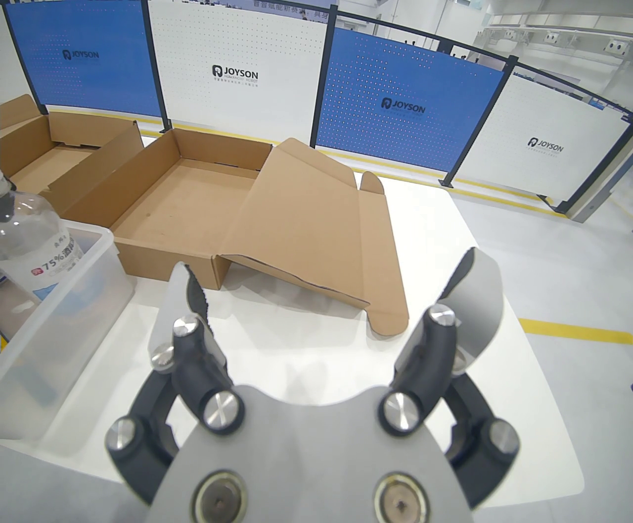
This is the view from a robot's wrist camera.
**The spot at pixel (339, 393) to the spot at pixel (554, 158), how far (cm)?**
318.9

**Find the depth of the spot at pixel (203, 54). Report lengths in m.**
1.892

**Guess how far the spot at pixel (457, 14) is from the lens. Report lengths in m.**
2.239

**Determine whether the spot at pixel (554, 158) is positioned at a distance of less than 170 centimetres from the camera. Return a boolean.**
false

